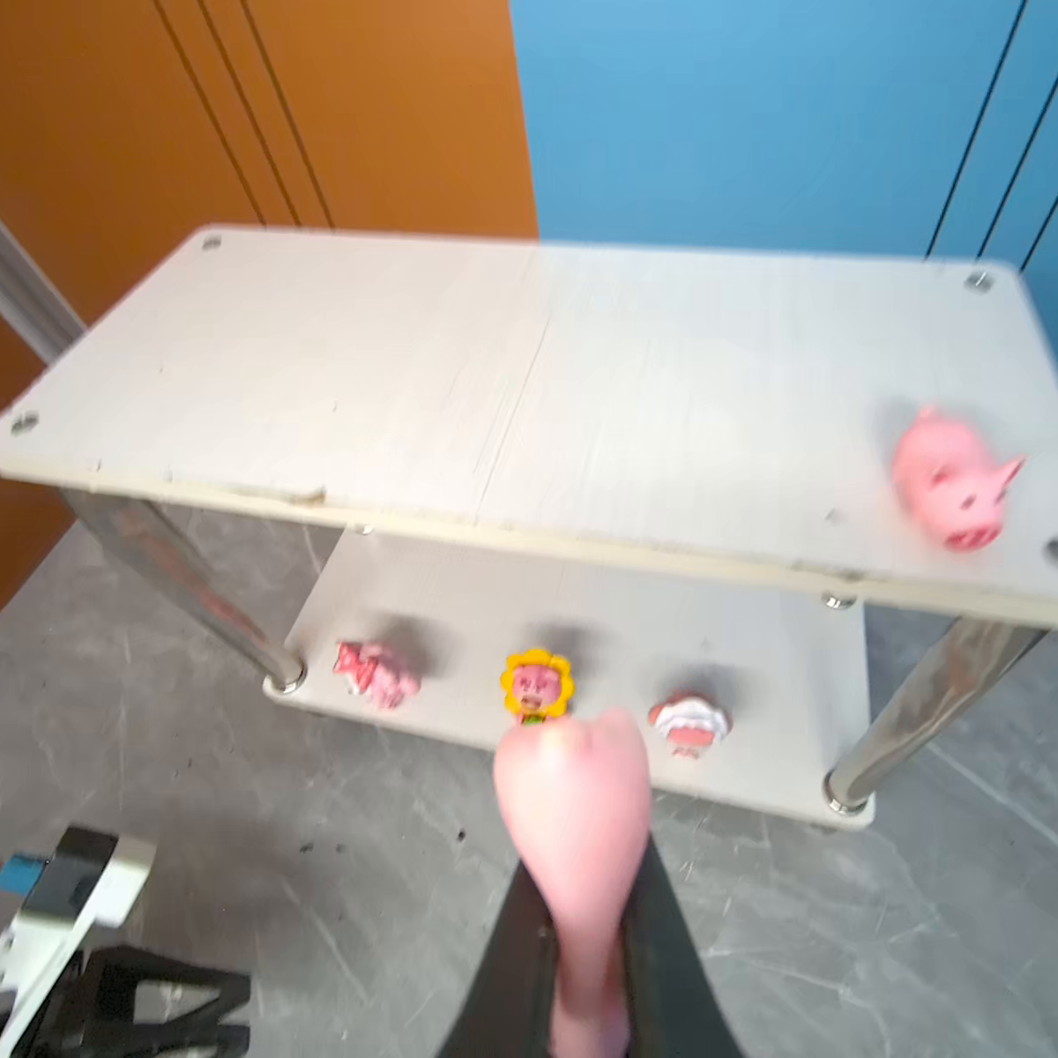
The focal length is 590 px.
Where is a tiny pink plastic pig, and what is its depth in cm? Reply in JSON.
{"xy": [953, 482], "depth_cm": 20.6}
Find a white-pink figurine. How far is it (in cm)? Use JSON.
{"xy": [376, 674], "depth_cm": 44.8}
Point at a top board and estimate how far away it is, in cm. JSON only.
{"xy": [659, 409], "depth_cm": 27.0}
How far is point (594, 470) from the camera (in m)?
0.25
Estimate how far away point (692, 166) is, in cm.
46.0
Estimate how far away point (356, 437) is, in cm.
27.4
